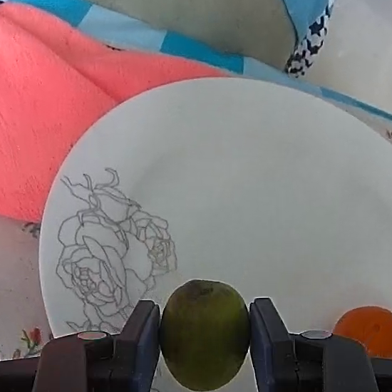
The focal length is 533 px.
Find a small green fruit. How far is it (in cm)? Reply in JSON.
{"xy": [205, 322], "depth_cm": 13.4}
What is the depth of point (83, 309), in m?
0.18
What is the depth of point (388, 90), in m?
1.01
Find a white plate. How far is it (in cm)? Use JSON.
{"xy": [243, 176], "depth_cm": 25.2}
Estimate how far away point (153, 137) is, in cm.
23.9
